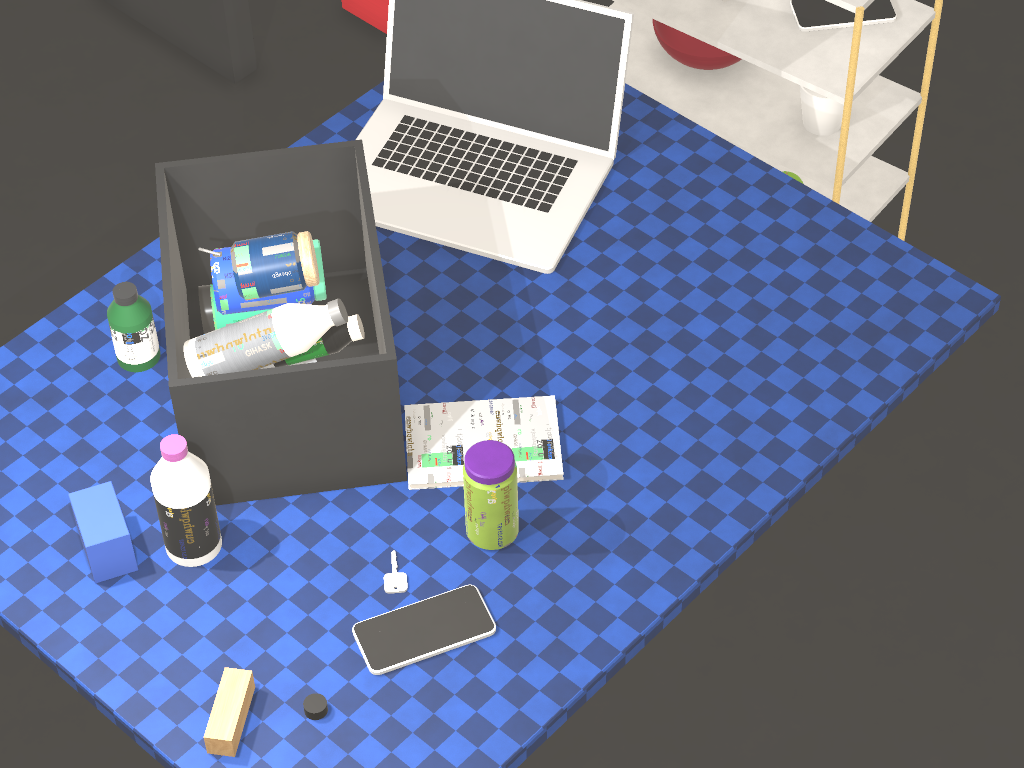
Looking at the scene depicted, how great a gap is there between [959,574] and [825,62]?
2.753ft

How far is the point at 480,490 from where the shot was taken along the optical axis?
8.194 ft

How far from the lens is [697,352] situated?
2.791m

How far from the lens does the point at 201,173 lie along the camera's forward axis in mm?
2733

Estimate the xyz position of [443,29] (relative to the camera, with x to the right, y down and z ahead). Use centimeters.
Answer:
(-9.5, -49.1, 302.2)

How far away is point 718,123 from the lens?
11.089ft

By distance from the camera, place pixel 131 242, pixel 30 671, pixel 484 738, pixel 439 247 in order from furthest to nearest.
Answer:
pixel 131 242
pixel 30 671
pixel 439 247
pixel 484 738

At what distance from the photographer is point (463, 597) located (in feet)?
8.298

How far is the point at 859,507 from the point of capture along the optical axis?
11.564ft

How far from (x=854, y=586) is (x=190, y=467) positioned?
1.323 m

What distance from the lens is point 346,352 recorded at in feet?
9.179

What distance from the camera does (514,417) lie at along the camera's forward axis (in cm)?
270.9

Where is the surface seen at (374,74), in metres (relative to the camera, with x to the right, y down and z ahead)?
(-0.269, -0.605, 4.265)

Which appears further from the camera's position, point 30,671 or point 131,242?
point 131,242

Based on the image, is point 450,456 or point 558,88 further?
point 558,88

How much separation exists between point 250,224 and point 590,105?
51.2cm

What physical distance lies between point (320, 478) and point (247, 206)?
0.390m

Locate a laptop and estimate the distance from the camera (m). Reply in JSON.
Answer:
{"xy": [496, 122], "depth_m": 3.063}
